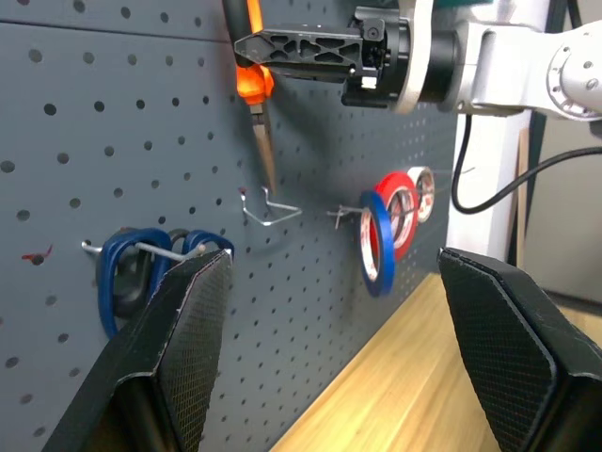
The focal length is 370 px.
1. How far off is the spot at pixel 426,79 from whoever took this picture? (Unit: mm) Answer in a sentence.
The depth of the spot at pixel 426,79 is 255 mm.
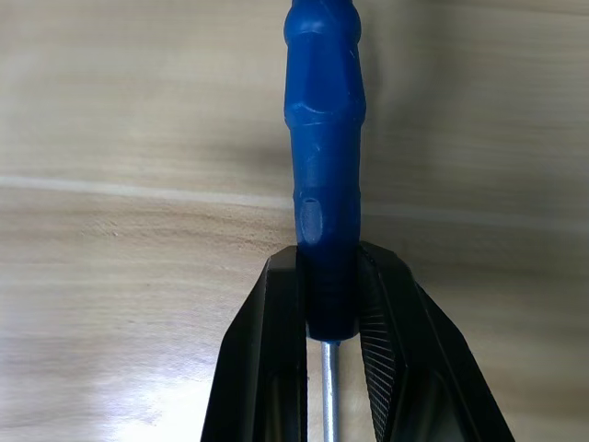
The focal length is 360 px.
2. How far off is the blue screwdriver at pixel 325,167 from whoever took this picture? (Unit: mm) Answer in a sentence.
The depth of the blue screwdriver at pixel 325,167 is 88 mm.
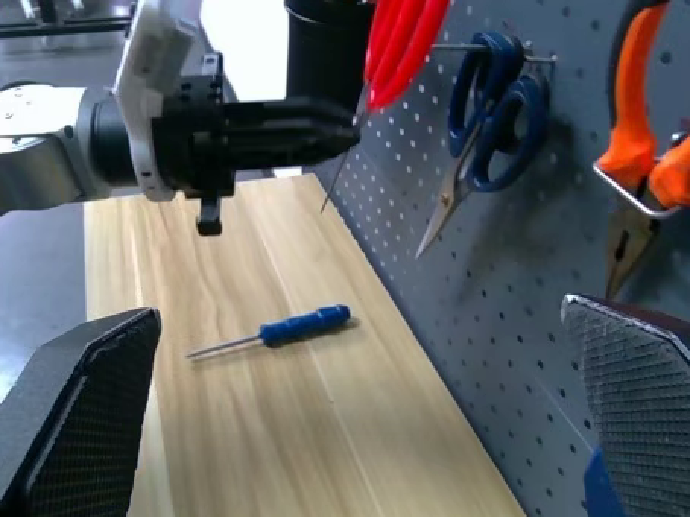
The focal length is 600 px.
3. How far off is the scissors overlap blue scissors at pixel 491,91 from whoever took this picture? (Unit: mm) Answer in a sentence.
The depth of the scissors overlap blue scissors at pixel 491,91 is 344 mm.
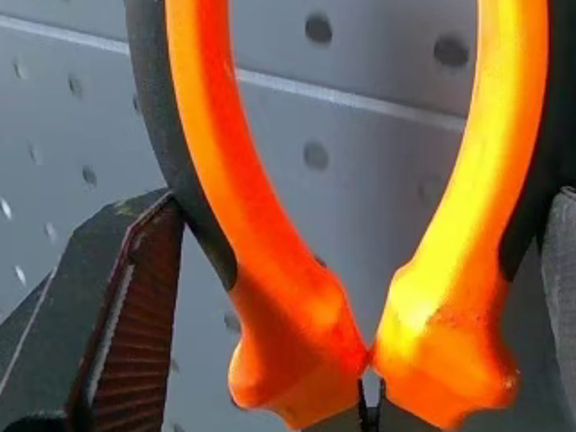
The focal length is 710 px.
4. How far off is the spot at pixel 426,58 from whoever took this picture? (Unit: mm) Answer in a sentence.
The depth of the spot at pixel 426,58 is 117 mm.
